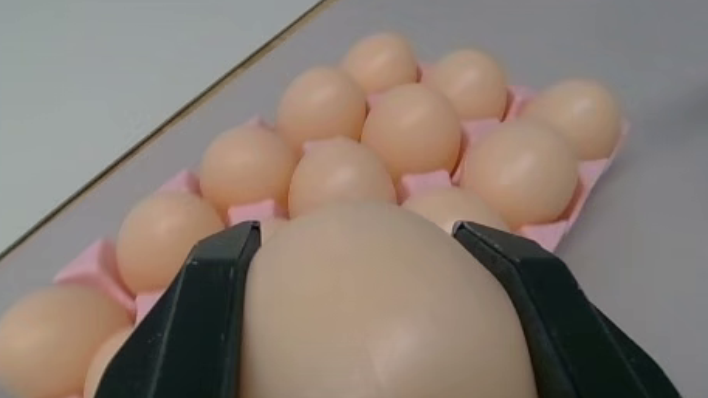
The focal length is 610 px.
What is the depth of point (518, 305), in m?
0.075
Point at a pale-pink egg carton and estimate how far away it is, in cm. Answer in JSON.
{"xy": [93, 267], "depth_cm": 19.8}
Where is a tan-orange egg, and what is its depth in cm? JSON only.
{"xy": [45, 339], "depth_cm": 16.5}
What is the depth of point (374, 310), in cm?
6.9
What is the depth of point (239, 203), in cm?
21.1
